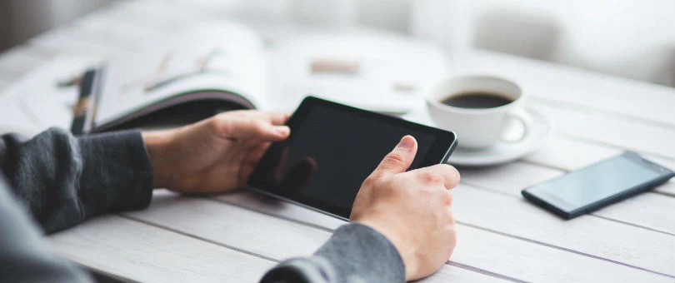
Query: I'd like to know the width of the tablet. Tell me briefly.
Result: Looks like 112 mm.
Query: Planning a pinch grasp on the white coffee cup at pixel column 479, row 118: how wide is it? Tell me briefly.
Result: Somewhere near 73 mm.
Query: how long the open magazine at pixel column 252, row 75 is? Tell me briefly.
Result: Roughly 414 mm.
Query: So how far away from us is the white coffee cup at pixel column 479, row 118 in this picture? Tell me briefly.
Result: It's roughly 933 mm from the lens.
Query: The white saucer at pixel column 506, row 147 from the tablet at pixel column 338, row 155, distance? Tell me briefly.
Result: ~185 mm
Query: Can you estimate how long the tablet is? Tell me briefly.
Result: I'd guess 195 mm.
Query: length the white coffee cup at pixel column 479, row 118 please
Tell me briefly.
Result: Probably 105 mm.
